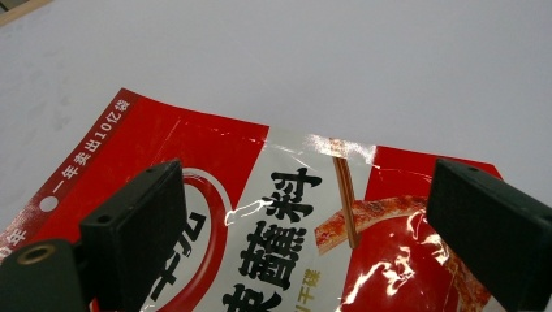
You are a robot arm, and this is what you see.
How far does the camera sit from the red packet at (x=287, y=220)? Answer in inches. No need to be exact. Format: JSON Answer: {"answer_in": 5}
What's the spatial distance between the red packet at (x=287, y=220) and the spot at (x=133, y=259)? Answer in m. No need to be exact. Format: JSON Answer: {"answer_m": 0.07}
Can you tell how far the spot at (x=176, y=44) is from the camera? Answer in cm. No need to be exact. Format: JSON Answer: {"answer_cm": 22}
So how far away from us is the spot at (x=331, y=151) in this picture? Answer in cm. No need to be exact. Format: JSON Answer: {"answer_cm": 14}
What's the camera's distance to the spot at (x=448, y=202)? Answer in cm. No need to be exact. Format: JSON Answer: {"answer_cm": 8}
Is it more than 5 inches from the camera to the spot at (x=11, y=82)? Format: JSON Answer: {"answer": true}
